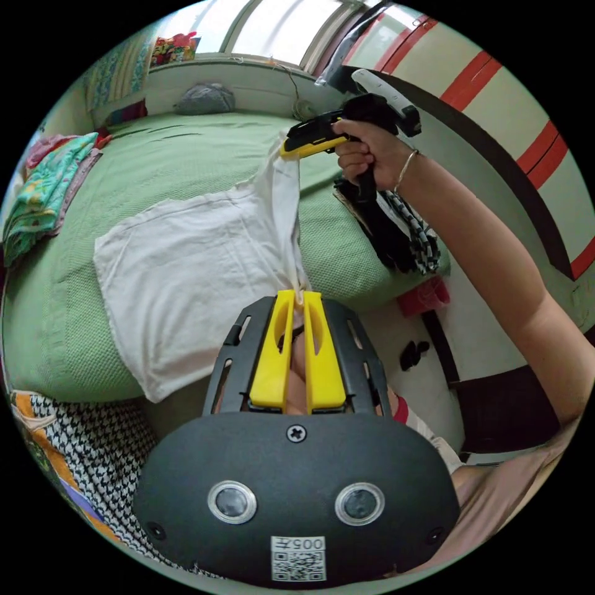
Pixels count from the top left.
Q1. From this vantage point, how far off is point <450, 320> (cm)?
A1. about 105.1 cm

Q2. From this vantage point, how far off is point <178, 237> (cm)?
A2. about 28.2 cm

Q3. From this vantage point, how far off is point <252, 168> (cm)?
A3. about 43.7 cm

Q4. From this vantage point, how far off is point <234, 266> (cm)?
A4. about 31.5 cm

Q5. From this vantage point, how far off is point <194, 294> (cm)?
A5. about 27.4 cm

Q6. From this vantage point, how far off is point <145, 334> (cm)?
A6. about 21.7 cm

